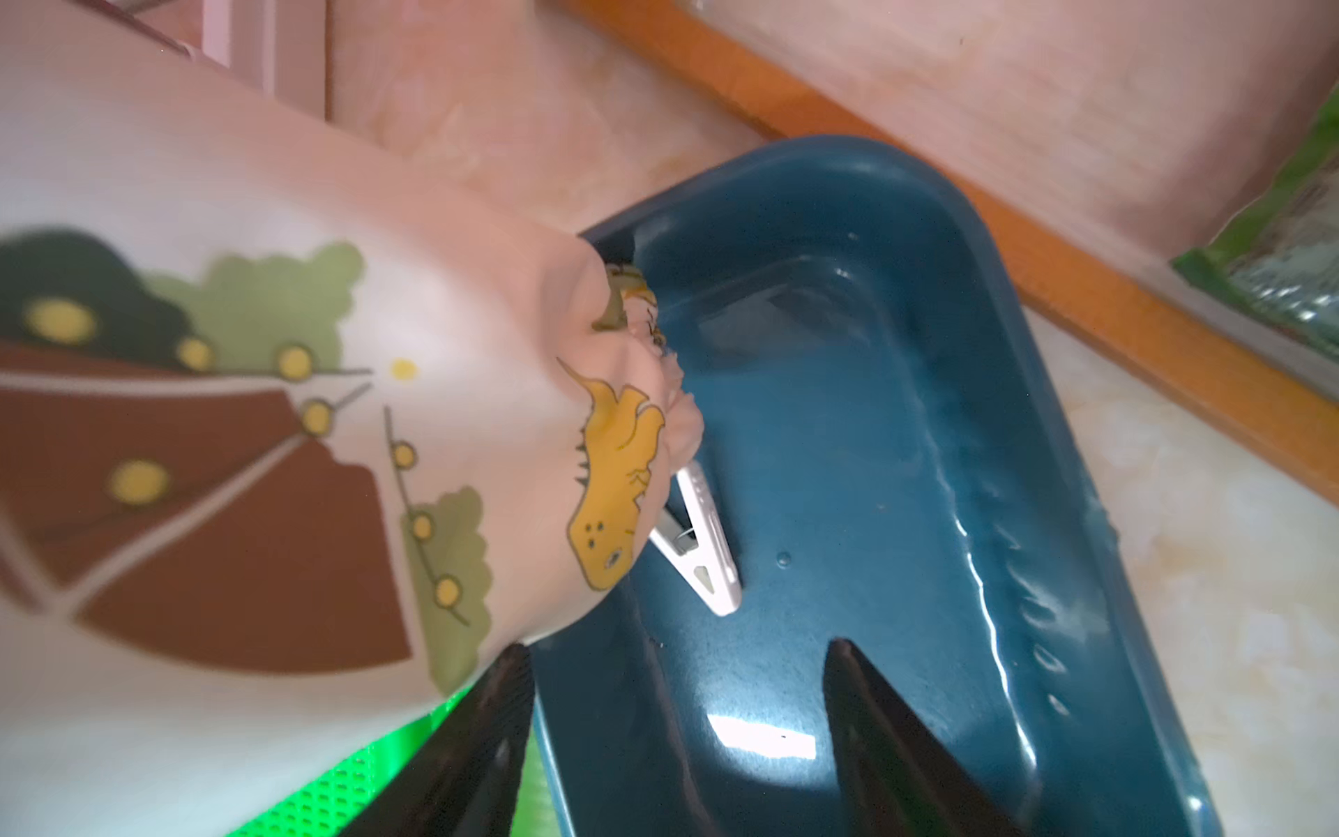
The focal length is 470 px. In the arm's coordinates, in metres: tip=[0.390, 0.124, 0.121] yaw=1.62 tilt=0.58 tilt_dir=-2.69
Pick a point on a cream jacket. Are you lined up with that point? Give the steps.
Cream jacket: pixel (436, 289)
Going straight down, the gripper lands at: (737, 551)
Error right in the picture: about -0.031 m
Error up in the picture: about 0.066 m
Picture right, in the arm's axes = (cos(yaw), sin(yaw)) = (cos(1.62), sin(1.62)) = (-0.049, 0.999)
Picture up, in the arm's axes = (-sin(yaw), cos(yaw)) = (-0.999, -0.049)
Move = error right * picture right + error up * picture up = -0.031 * (-0.049, 0.999) + 0.066 * (-0.999, -0.049) = (-0.064, -0.034) m
Goal = tip + move = (0.390, 0.124) + (-0.064, -0.034) = (0.326, 0.090) m
Distance to move = sqrt((-0.064)^2 + (-0.034)^2) = 0.072 m
Lined up (within 0.02 m)? 0.072 >= 0.02, so no
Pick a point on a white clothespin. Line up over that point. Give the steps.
White clothespin: pixel (707, 549)
Going straight down, the gripper lands at: (737, 551)
Error right in the picture: about -0.010 m
Error up in the picture: about 0.002 m
Picture right, in the arm's axes = (cos(yaw), sin(yaw)) = (cos(1.62), sin(1.62)) = (-0.049, 0.999)
Picture up, in the arm's axes = (-sin(yaw), cos(yaw)) = (-0.999, -0.049)
Move = error right * picture right + error up * picture up = -0.010 * (-0.049, 0.999) + 0.002 * (-0.999, -0.049) = (-0.002, -0.010) m
Goal = tip + move = (0.390, 0.124) + (-0.002, -0.010) = (0.388, 0.114) m
Distance to move = sqrt((-0.002)^2 + (-0.010)^2) = 0.010 m
Already lined up (within 0.02 m)? 0.010 < 0.02, so yes
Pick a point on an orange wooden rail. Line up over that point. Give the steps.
Orange wooden rail: pixel (1087, 289)
Going straight down, the gripper lands at: (737, 551)
Error right in the picture: about 0.117 m
Error up in the picture: about 0.089 m
Picture right, in the arm's axes = (cos(yaw), sin(yaw)) = (cos(1.62), sin(1.62)) = (-0.049, 0.999)
Picture up, in the arm's axes = (-sin(yaw), cos(yaw)) = (-0.999, -0.049)
Move = error right * picture right + error up * picture up = 0.117 * (-0.049, 0.999) + 0.089 * (-0.999, -0.049) = (-0.095, 0.113) m
Goal = tip + move = (0.390, 0.124) + (-0.095, 0.113) = (0.295, 0.237) m
Distance to move = sqrt((-0.095)^2 + 0.113^2) = 0.148 m
Already lined up (within 0.02 m)? 0.148 >= 0.02, so no
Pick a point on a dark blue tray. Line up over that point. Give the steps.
Dark blue tray: pixel (1014, 406)
Going straight down, the gripper lands at: (737, 551)
Error right in the picture: about 0.082 m
Error up in the picture: about 0.052 m
Picture right, in the arm's axes = (cos(yaw), sin(yaw)) = (cos(1.62), sin(1.62)) = (-0.049, 0.999)
Picture up, in the arm's axes = (-sin(yaw), cos(yaw)) = (-0.999, -0.049)
Move = error right * picture right + error up * picture up = 0.082 * (-0.049, 0.999) + 0.052 * (-0.999, -0.049) = (-0.056, 0.079) m
Goal = tip + move = (0.390, 0.124) + (-0.056, 0.079) = (0.334, 0.203) m
Distance to move = sqrt((-0.056)^2 + 0.079^2) = 0.097 m
Already lined up (within 0.02 m)? 0.097 >= 0.02, so no
